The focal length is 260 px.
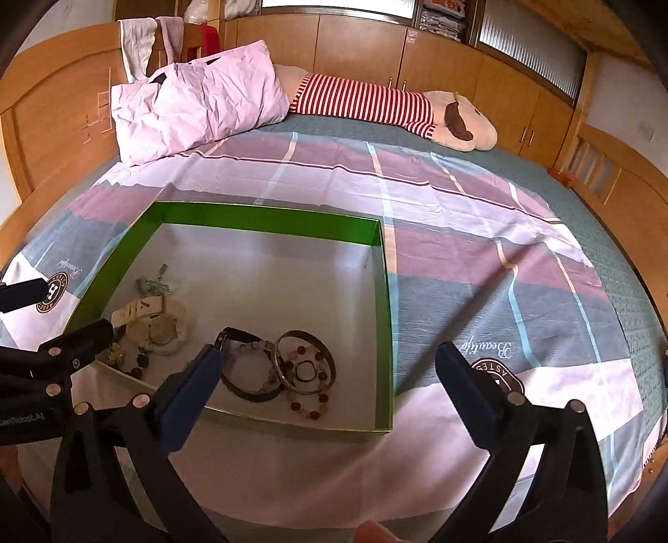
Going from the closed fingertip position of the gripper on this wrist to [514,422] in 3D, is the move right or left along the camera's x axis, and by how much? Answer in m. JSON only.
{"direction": "right", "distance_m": 0.049}

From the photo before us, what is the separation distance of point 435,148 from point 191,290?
0.799 metres

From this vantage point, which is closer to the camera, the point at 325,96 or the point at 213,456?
the point at 213,456

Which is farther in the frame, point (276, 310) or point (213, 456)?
point (276, 310)

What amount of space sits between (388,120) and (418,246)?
0.707 metres

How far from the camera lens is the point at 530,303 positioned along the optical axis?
295mm

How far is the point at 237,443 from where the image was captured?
16.3cm

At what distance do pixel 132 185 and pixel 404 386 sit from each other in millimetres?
603

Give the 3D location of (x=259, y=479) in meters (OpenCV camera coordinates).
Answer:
(-0.054, 0.160, 0.145)

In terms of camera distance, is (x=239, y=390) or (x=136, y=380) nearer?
(x=136, y=380)

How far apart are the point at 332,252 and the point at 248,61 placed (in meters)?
0.708

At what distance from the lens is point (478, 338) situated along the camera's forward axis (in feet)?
0.823

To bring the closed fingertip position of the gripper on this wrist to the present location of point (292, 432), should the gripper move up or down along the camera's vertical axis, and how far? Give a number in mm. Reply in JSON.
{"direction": "down", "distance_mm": 76}

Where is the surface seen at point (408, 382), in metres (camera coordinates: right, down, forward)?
(0.073, 0.103, 0.216)

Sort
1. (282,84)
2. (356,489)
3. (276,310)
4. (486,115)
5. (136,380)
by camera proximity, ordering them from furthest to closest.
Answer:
1. (486,115)
2. (282,84)
3. (276,310)
4. (356,489)
5. (136,380)

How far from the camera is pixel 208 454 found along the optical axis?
0.497ft

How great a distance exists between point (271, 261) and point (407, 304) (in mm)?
165

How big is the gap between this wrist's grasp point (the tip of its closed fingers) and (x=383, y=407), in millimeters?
64

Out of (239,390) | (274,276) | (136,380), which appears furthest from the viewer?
(274,276)

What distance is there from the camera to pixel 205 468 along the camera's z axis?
0.466ft

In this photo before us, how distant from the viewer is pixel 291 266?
29.8 centimetres

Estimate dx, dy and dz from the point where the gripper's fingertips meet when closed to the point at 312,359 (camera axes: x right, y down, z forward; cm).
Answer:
(-1.7, 4.2, 9.4)

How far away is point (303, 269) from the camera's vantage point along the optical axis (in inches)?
11.69

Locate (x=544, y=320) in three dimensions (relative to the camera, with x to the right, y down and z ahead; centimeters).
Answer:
(31.3, 7.1, 27.4)

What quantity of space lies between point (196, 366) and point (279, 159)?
51.5 cm

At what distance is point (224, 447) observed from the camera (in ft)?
0.520

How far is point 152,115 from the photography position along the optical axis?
18.02 inches
